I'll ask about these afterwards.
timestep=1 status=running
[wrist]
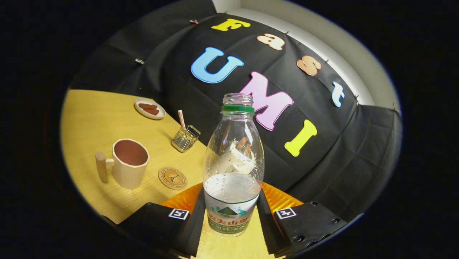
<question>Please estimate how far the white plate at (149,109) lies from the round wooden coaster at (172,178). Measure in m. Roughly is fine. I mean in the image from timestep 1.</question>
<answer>0.56m.</answer>
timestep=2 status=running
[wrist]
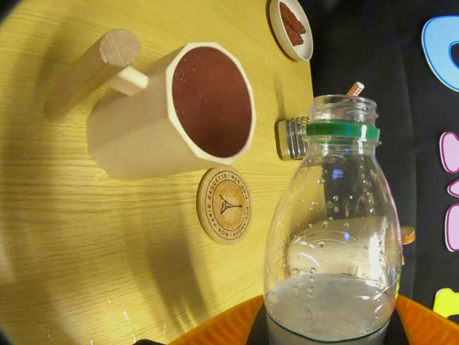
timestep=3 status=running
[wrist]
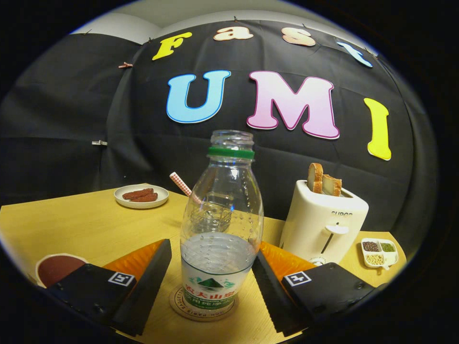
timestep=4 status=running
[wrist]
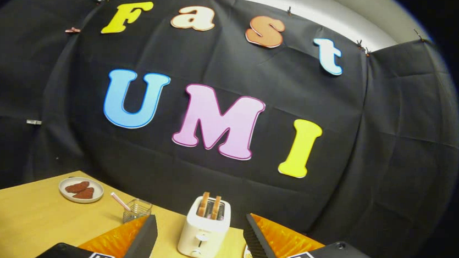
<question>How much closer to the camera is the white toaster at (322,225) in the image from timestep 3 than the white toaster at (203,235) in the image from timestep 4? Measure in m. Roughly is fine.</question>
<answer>0.20m.</answer>
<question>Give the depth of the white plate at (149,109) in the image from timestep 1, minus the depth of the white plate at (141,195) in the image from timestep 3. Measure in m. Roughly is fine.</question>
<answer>0.08m.</answer>
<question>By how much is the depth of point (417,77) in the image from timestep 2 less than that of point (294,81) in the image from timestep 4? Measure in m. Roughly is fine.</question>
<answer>0.27m.</answer>
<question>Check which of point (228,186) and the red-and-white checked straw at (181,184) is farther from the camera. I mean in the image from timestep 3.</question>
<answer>The red-and-white checked straw at (181,184).</answer>
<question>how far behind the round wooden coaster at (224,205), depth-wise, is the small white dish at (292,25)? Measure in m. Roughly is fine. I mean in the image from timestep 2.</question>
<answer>0.27m.</answer>
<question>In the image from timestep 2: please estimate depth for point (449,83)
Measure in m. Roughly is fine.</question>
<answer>0.47m.</answer>
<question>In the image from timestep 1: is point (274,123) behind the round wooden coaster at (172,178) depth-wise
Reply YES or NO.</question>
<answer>YES.</answer>
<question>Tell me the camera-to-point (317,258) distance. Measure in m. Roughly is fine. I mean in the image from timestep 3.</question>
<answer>0.18m.</answer>
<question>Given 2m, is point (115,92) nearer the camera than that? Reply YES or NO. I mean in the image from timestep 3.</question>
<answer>YES.</answer>
